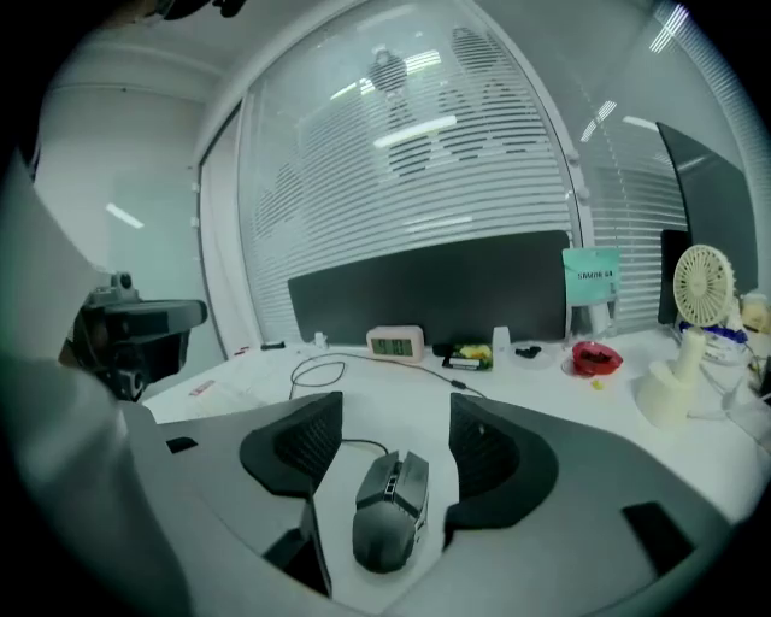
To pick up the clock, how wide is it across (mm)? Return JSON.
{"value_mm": 79}

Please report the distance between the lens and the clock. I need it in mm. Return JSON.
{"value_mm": 426}

